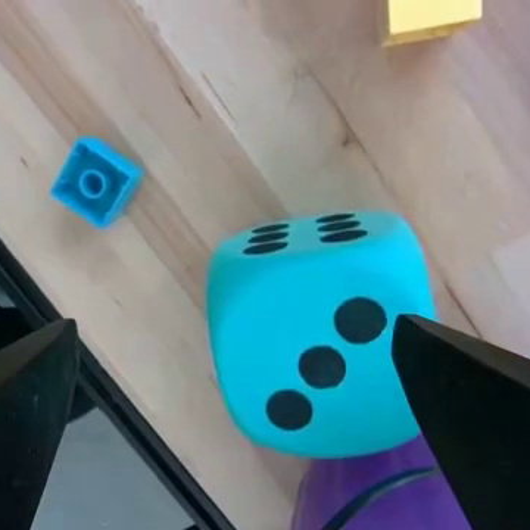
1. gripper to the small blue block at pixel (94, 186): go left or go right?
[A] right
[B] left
B
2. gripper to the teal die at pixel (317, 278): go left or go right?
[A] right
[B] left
A
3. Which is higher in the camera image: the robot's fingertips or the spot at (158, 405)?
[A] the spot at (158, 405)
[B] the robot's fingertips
B
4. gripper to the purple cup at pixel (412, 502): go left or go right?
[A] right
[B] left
A
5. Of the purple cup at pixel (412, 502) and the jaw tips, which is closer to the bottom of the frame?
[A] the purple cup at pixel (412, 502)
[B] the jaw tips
A
